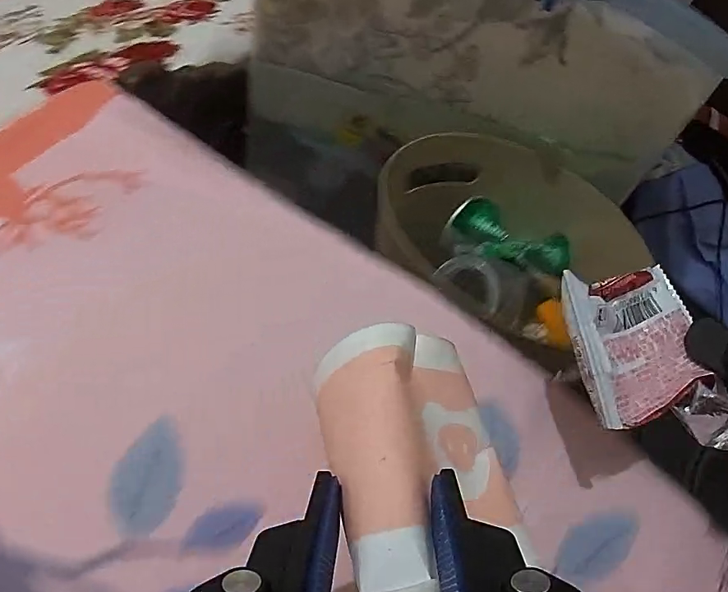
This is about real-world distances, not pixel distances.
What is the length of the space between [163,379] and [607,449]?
0.641ft

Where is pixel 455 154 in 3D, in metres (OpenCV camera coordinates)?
(0.074, -0.117, 0.400)

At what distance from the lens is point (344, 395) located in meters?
0.132

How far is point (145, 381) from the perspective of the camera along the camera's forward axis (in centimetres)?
18.5

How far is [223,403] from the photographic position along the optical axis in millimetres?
185

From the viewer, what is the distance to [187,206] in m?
0.258

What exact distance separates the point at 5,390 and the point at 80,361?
3.7 centimetres

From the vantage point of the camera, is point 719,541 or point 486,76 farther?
point 486,76

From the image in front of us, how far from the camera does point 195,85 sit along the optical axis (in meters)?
0.483

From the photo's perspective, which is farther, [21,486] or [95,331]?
[95,331]

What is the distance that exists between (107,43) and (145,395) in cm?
57.2

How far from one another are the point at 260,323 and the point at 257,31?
372 millimetres

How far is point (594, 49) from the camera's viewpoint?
1.058 ft

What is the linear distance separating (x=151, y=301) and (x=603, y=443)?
0.706ft

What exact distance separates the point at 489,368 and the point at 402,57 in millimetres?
302

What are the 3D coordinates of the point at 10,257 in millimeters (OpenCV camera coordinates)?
(-184, -27, 216)

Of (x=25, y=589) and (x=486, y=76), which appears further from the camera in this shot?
(x=486, y=76)

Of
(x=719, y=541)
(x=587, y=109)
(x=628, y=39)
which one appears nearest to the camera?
(x=719, y=541)

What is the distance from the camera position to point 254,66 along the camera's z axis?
0.485 m

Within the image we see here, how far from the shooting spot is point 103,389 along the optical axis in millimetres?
179

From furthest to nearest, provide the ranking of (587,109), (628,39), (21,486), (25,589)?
(587,109), (628,39), (21,486), (25,589)

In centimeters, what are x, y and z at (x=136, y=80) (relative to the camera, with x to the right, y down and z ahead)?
(-21.6, -21.2, 41.9)

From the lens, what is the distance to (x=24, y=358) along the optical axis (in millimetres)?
180
